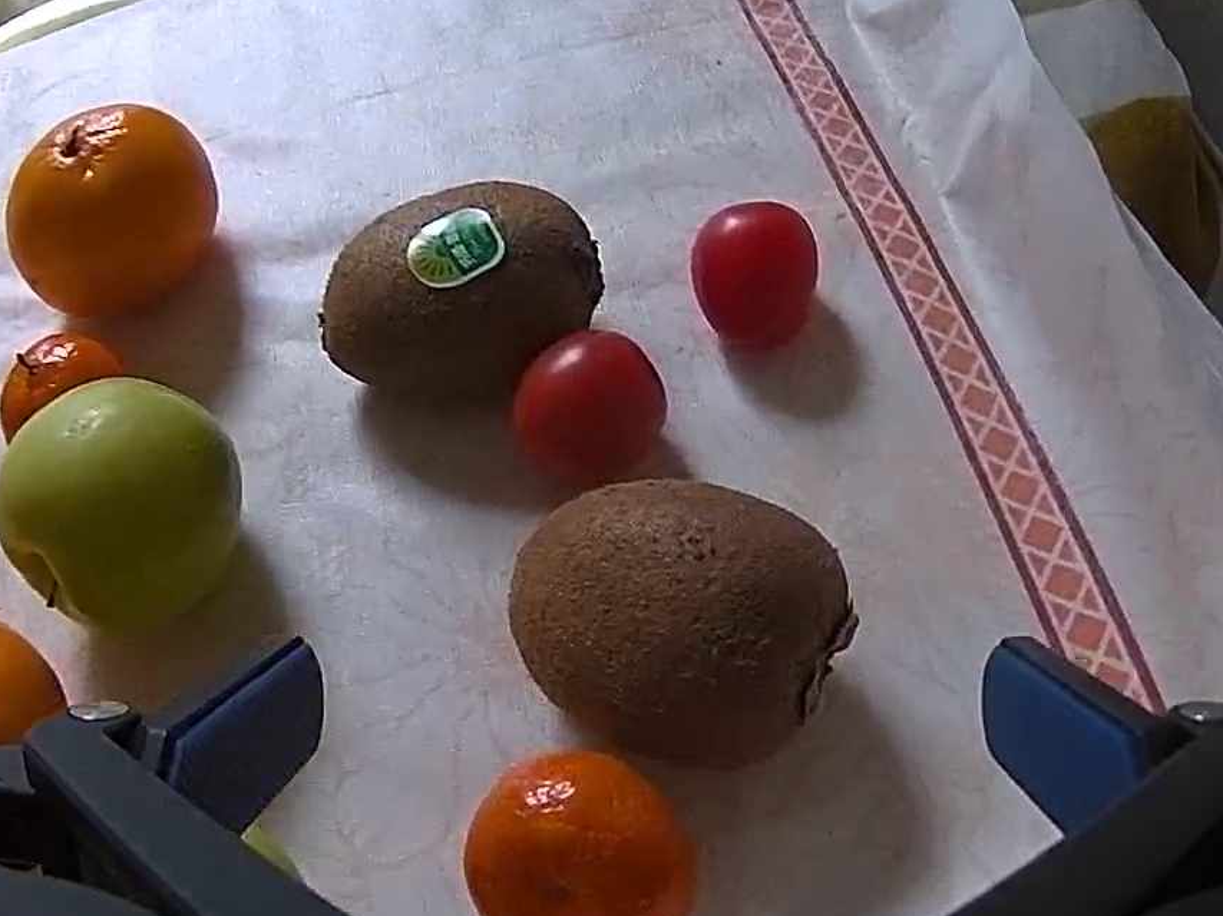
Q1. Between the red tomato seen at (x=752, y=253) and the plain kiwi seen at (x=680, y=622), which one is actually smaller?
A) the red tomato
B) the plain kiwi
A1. A

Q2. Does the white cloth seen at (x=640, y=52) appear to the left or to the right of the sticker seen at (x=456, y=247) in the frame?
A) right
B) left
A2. A

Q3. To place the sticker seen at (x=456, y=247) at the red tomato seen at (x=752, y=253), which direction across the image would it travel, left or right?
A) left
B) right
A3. B

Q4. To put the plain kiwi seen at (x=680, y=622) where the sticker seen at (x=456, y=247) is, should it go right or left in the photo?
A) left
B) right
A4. A

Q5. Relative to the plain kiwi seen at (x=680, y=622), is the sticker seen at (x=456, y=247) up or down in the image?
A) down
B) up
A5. B

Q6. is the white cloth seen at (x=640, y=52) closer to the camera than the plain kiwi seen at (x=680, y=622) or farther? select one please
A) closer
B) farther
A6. B

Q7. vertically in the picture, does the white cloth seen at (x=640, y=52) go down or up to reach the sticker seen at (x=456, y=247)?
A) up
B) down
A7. B

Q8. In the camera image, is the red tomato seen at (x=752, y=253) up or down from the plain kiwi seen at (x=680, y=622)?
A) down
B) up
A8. B

